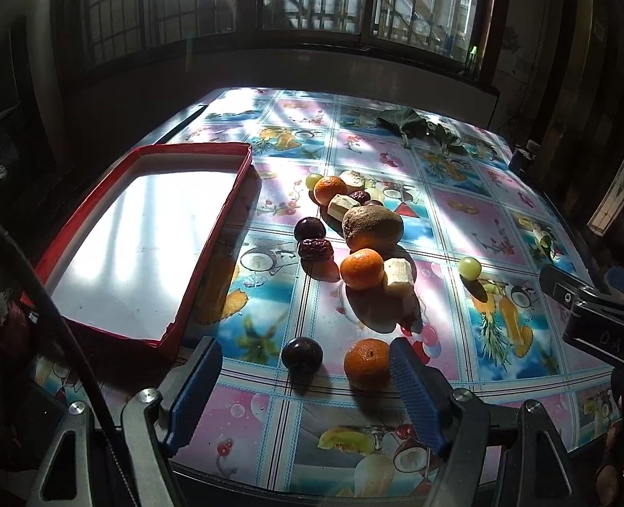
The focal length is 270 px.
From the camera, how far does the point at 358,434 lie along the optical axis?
14.8 centimetres

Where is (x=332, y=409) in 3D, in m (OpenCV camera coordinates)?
(0.015, 0.105, 0.161)

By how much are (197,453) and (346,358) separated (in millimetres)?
121

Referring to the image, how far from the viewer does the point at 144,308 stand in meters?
0.199

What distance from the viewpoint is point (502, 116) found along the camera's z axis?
3.746 feet

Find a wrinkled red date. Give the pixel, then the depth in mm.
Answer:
(315, 250), 240 mm

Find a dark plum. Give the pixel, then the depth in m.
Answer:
(309,229), 0.254 m

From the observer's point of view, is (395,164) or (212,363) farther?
(395,164)

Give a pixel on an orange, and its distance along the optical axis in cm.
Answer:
(368,362), 15.7 cm

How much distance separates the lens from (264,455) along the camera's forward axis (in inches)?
5.30

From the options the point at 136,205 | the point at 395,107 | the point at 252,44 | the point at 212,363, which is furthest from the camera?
the point at 252,44

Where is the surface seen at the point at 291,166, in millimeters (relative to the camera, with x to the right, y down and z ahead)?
(-28, -122, 369)

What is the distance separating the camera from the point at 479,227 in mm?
316

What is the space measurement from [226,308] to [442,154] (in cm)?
47.7

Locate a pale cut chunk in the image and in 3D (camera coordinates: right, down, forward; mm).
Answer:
(399,272), at (73, 15, 218)

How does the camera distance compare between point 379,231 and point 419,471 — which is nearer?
point 419,471

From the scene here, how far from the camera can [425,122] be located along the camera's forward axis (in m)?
0.500

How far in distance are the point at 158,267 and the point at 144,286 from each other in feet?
0.081

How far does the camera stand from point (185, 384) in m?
0.076

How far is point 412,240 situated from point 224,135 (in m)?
0.366

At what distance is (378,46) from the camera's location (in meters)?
1.076

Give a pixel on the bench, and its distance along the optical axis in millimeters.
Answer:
[502,226], 327 millimeters
